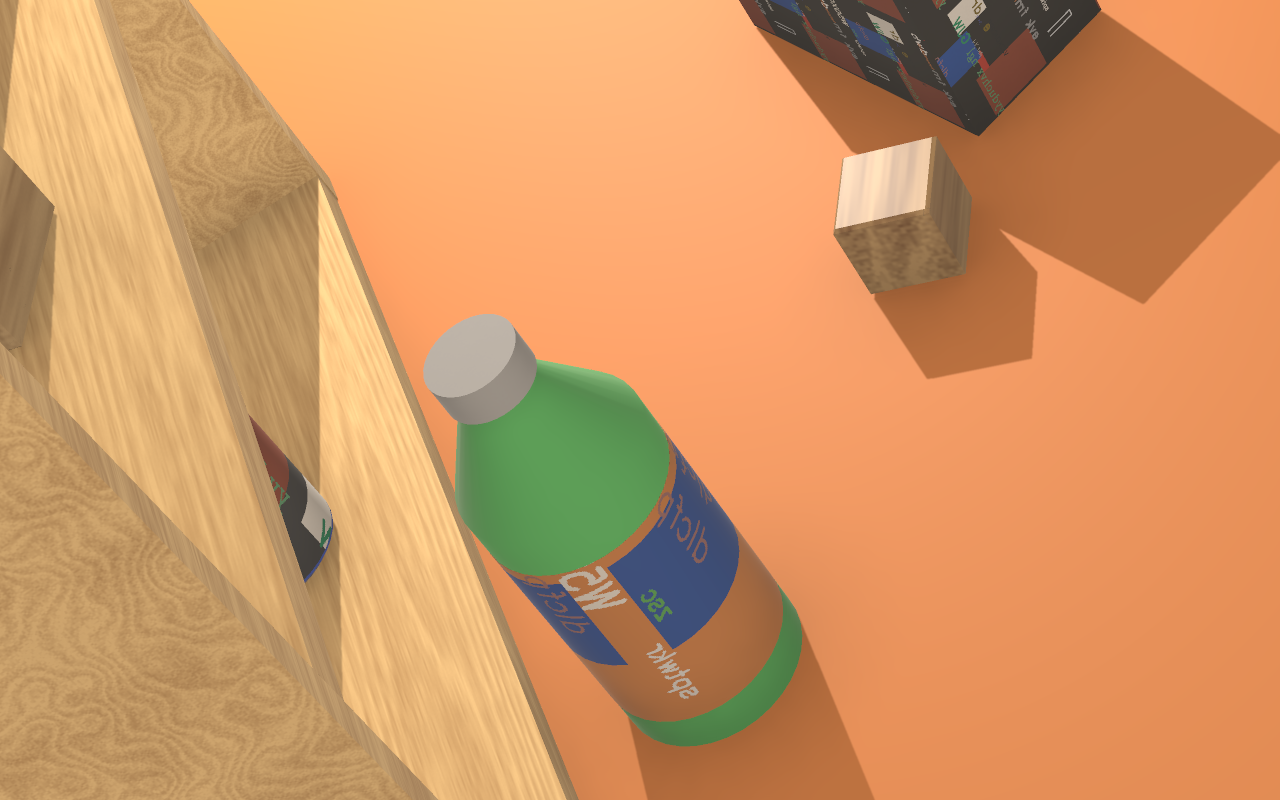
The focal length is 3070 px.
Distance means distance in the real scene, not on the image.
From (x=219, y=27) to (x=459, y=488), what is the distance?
0.490 metres

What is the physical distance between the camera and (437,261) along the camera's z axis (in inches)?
46.07

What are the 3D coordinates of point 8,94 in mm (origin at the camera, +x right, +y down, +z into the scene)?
(-202, -98, 980)

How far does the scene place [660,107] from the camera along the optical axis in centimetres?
116.6

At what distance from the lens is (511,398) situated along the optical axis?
87.0cm

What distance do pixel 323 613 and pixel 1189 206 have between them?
0.324 metres

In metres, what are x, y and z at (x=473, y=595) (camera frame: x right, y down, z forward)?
(-0.056, 0.066, 1.029)

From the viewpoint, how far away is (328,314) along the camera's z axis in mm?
1156

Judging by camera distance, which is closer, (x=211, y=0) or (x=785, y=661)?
(x=785, y=661)

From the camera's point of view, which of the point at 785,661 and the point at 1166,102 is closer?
the point at 785,661

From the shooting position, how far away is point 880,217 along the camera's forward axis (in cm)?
102.2

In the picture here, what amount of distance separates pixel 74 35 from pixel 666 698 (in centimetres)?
28.5

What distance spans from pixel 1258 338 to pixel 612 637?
0.225 meters

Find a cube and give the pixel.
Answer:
(903,215)

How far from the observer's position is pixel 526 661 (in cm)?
102.0

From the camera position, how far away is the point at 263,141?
47.04 inches

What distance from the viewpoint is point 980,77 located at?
3.492 ft

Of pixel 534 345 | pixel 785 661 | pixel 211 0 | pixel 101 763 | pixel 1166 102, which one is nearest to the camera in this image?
pixel 101 763
